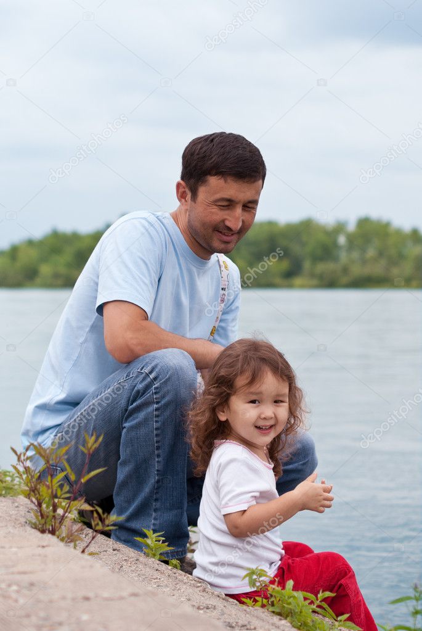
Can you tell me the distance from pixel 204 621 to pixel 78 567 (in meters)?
0.43

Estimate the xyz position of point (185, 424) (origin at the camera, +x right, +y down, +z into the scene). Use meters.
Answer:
(-0.08, 0.35, 5.21)

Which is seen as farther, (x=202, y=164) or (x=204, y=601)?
(x=202, y=164)

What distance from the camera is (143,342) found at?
5.46m

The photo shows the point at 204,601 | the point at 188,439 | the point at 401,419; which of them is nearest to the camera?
the point at 204,601

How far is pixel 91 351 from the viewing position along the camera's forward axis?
19.5ft

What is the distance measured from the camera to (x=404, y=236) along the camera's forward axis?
55.8m

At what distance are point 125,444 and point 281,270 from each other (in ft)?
143

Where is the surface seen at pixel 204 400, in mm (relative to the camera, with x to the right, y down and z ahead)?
(-19, 262, 4980)

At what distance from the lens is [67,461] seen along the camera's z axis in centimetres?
570

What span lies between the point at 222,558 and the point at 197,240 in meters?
1.75

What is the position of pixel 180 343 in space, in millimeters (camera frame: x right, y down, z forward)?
(-107, 99, 5711)

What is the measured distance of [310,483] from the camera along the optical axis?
15.5ft

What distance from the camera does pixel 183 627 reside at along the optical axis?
121 inches

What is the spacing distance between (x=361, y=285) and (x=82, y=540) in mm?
49229

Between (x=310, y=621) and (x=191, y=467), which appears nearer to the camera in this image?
(x=310, y=621)

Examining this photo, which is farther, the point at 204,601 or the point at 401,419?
the point at 401,419

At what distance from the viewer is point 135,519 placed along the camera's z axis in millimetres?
5293

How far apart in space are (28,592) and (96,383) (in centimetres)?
271

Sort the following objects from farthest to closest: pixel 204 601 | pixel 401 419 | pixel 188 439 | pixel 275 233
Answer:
pixel 275 233, pixel 401 419, pixel 188 439, pixel 204 601

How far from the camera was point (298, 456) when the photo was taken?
588 cm

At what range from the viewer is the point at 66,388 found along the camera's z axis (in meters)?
5.90

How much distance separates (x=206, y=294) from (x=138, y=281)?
81 centimetres
